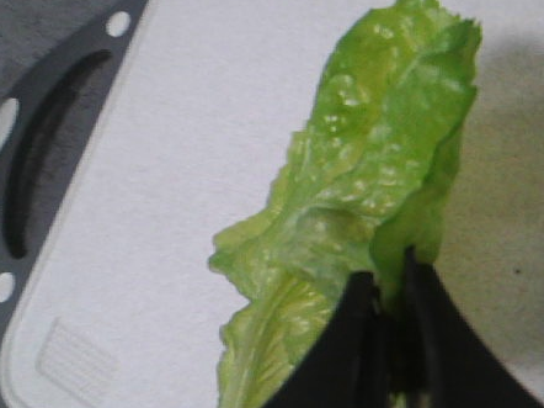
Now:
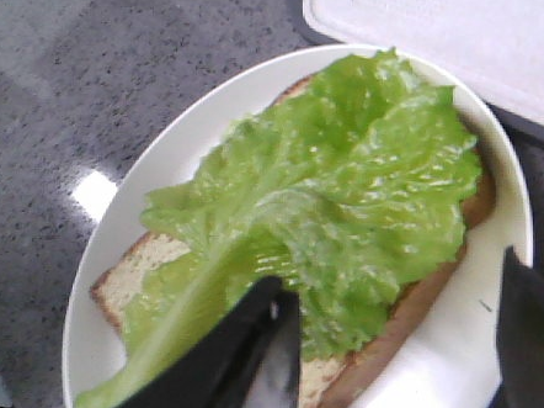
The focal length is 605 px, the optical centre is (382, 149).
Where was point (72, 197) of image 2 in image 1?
out of view
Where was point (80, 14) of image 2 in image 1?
out of view
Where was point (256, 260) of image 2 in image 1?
out of view
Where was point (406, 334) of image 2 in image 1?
out of view
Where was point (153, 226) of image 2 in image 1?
out of view
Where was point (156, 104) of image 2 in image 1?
out of view
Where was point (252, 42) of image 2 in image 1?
out of view
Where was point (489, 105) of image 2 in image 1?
out of view
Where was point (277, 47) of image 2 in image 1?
out of view
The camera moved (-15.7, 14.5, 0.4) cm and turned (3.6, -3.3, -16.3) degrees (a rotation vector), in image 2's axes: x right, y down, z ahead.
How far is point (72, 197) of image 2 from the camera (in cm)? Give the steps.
Same point in image 1: out of view, so can't triangulate
Depth ≈ 30.6 cm
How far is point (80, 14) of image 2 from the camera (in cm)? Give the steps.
Same point in image 1: out of view, so can't triangulate
Depth ≈ 39.1 cm
